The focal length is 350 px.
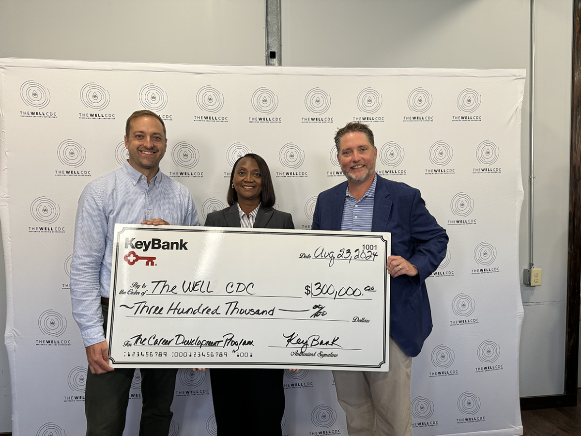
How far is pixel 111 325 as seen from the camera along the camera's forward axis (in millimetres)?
1498

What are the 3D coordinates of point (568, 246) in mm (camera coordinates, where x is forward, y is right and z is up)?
(2660, 2100, -218)

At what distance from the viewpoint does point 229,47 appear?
7.78 ft

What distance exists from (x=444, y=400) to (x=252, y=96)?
7.95 feet

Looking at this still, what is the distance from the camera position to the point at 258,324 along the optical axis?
157 cm

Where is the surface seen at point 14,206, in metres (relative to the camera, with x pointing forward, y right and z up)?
(2.13, -1.66, 0.07)

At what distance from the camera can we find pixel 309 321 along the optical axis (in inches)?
61.9

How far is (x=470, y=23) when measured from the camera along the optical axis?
254 centimetres

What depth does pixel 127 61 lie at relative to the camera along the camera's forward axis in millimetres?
2295

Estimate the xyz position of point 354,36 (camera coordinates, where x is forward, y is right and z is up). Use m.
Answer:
(2.46, 0.45, 1.26)

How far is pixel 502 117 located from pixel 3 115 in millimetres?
3188

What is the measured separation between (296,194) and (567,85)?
86.0 inches

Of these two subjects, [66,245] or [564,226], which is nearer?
[66,245]

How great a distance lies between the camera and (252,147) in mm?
2271

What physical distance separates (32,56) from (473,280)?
3.26m

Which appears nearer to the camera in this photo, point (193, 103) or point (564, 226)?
point (193, 103)

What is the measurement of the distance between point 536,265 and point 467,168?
3.22ft

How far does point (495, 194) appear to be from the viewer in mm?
2428

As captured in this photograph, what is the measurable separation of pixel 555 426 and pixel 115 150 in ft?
11.4

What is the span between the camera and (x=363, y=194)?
1.71 metres

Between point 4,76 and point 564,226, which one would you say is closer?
point 4,76
